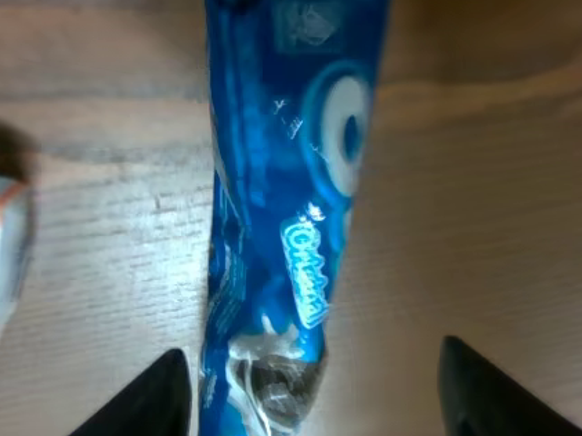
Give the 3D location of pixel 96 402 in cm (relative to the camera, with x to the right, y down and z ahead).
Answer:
(-8.2, 7.8, 19.1)

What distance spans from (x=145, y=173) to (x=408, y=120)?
87mm

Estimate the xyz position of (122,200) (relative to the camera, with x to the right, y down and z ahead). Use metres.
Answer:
(-0.055, -0.006, 0.148)

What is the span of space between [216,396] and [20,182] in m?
0.09

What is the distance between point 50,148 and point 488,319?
0.18m

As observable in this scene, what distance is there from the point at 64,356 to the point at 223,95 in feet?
0.43

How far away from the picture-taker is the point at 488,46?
0.14m

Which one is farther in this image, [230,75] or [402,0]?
[402,0]

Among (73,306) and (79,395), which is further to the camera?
(79,395)

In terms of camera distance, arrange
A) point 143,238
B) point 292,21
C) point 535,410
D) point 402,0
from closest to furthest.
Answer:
point 535,410 → point 292,21 → point 402,0 → point 143,238

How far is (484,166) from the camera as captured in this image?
0.16 meters

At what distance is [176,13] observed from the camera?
0.12m

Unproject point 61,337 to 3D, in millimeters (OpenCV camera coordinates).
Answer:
(-87, 45, 172)

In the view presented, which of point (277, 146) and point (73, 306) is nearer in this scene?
point (277, 146)

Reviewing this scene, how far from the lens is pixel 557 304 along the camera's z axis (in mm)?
199

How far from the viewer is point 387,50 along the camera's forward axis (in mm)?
135

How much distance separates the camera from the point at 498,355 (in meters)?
0.21

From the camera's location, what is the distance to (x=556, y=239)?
0.590 feet

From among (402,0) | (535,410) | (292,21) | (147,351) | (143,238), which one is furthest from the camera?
(147,351)

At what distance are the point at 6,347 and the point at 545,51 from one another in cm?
21.7

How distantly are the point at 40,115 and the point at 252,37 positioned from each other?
0.07 meters

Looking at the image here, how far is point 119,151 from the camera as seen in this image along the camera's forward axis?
14.0 centimetres

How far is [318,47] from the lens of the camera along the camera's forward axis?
0.10m
